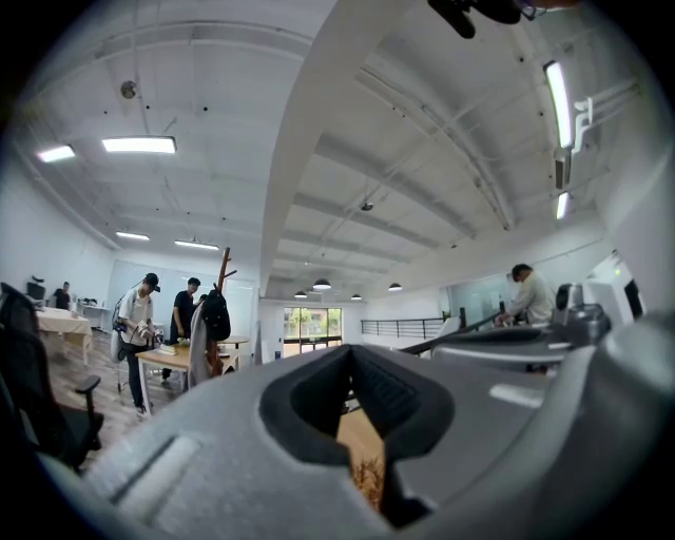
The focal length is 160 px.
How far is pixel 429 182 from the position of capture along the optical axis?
107.63 inches

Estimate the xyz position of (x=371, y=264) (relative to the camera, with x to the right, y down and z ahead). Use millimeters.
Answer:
(1172, -148, 6492)

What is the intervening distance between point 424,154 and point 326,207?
225.5 centimetres

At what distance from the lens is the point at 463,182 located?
258.5 centimetres

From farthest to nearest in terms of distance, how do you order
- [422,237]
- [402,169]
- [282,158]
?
[422,237] > [402,169] > [282,158]

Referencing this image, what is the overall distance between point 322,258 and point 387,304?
3340 mm

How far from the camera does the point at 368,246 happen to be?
544.4cm

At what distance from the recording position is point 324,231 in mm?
4498

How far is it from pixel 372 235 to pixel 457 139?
3407mm

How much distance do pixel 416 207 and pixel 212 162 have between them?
4.332 metres

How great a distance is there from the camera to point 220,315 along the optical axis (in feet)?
2.400

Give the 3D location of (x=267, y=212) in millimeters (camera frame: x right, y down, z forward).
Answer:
(-664, -484, 1273)

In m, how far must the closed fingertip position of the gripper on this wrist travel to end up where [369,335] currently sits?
7.062

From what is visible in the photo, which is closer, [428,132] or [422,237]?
[428,132]

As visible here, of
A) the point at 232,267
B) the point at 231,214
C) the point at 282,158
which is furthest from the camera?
the point at 232,267

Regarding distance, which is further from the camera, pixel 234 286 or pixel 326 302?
pixel 326 302

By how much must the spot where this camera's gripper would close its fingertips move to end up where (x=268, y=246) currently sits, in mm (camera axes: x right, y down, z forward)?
(-974, -331, 1820)

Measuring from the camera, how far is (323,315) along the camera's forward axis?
260.03 inches

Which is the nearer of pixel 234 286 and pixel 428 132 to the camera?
pixel 428 132

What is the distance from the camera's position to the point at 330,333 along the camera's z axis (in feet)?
21.103

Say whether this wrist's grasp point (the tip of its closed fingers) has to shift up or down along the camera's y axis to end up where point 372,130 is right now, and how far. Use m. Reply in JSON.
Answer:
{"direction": "up", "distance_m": 1.960}

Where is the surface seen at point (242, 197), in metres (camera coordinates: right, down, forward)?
(-2.201, -1.525, 2.958)

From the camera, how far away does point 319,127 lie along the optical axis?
2.089 ft

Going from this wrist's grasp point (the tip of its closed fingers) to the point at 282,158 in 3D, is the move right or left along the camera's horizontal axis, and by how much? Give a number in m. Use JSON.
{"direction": "left", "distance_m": 0.367}

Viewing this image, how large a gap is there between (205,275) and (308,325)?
13.766 ft

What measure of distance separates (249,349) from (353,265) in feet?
15.052

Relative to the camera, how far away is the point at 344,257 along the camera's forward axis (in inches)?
230.57
